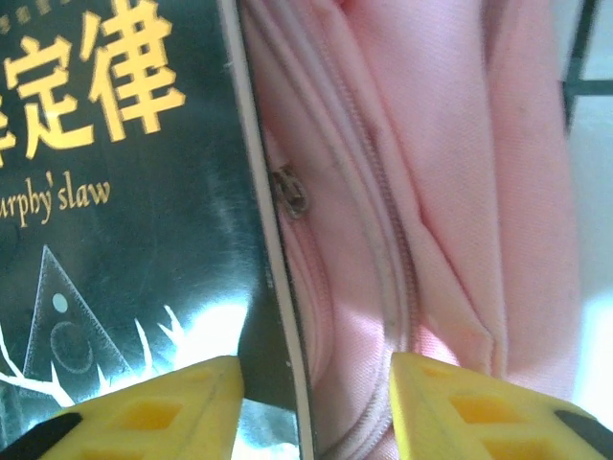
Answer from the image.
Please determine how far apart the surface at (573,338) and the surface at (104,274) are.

I get 13.9 cm.

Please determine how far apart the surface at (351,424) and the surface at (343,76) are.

I get 9.8 cm.

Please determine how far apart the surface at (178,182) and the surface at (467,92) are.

I get 7.5 cm.

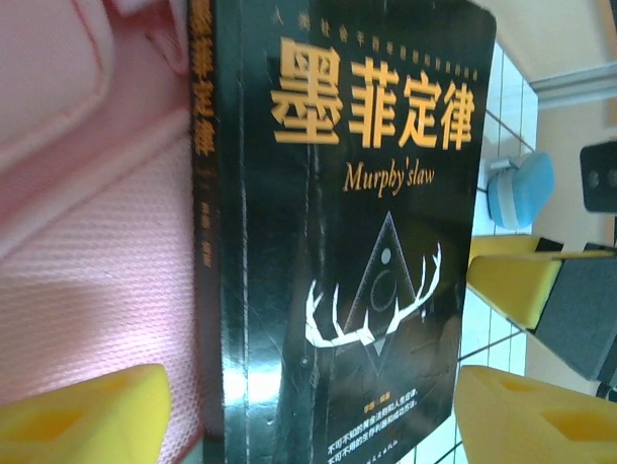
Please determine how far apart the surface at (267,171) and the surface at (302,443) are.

I get 9.7 cm.

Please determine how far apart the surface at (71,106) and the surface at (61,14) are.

I get 1.9 cm.

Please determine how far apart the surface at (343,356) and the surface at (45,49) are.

I get 12.8 cm.

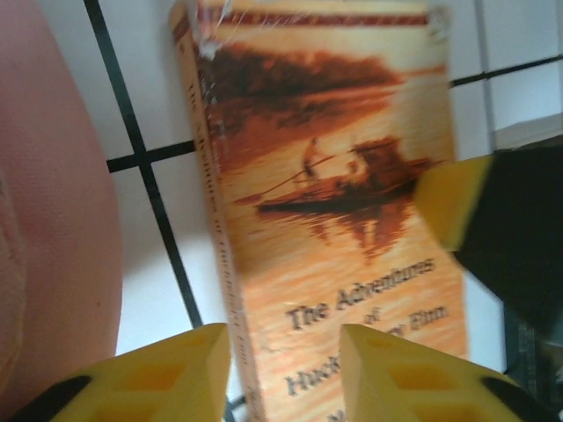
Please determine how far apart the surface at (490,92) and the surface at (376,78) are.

I get 11.9 cm.

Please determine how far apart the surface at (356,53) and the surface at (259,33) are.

I get 3.9 cm.

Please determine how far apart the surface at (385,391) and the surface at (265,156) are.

I get 7.5 cm.

